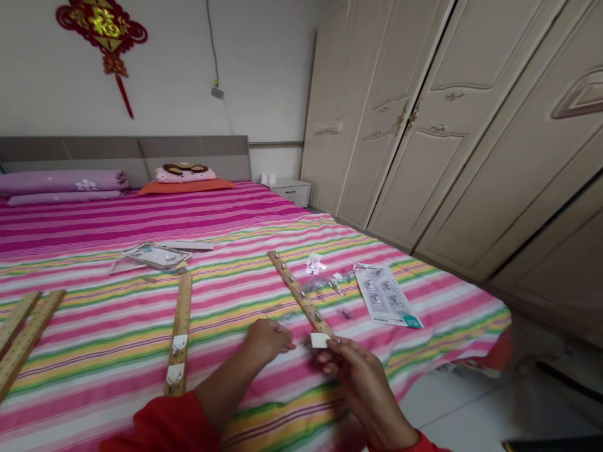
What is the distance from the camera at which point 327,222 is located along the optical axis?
1.027 metres

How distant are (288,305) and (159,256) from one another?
43.7cm

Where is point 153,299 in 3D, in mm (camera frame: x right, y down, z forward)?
(-376, 254, 431)

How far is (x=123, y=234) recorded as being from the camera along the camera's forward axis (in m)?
0.737

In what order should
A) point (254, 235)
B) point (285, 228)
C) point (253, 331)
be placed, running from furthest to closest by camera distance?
point (285, 228) → point (254, 235) → point (253, 331)

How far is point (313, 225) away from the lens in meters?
0.961

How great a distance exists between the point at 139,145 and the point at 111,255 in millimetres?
1582

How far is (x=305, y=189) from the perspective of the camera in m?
2.428

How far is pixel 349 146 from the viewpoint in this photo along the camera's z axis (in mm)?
1885

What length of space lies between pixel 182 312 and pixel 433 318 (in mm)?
581

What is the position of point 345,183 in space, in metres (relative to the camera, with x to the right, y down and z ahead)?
(0.394, -0.541, 2.067)

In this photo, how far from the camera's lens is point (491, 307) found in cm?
63.6

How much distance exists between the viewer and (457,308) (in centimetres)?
59.0

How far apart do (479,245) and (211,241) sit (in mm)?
1450

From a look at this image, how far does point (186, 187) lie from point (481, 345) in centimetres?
176.6

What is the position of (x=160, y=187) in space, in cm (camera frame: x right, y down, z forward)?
(-109.0, -39.9, 133.6)

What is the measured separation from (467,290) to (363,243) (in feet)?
1.015

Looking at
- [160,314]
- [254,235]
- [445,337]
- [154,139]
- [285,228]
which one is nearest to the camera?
[160,314]

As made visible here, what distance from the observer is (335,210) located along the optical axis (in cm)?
230.4

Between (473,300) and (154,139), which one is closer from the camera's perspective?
(473,300)

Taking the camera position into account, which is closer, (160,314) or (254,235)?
(160,314)

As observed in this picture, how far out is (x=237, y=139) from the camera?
1.798 metres

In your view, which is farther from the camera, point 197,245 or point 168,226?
point 168,226
